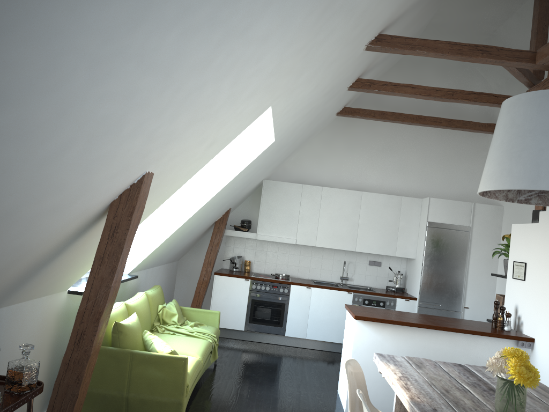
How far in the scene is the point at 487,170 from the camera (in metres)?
2.52

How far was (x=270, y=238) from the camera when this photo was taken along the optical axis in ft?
23.3

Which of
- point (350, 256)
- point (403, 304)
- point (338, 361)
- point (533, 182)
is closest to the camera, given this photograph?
point (533, 182)

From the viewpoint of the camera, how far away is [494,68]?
23.9 feet

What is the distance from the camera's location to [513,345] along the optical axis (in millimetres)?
4465

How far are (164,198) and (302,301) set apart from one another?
3.68m

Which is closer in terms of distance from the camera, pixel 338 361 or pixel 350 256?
pixel 338 361

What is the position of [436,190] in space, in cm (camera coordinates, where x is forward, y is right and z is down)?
(758, 258, -24)

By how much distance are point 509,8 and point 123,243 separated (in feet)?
18.8

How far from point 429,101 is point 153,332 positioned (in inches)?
218

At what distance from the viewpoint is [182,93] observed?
225cm

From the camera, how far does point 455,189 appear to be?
7.57 m

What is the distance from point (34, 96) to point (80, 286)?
288 centimetres

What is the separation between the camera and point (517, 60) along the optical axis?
4540mm

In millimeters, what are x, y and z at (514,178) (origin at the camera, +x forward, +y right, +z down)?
(2320, 1171, -132)

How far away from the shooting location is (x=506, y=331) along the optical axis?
15.2ft

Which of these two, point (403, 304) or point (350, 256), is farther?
point (350, 256)

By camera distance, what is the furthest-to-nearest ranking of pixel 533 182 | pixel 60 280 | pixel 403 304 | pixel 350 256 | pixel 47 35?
pixel 350 256 > pixel 403 304 > pixel 60 280 > pixel 533 182 > pixel 47 35

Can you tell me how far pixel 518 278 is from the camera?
4838mm

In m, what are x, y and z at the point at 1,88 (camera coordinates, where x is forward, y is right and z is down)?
(1.29, -0.74, -0.32)

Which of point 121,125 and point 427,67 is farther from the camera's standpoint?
point 427,67

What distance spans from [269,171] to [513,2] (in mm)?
3809

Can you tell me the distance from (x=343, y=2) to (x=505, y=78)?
528cm
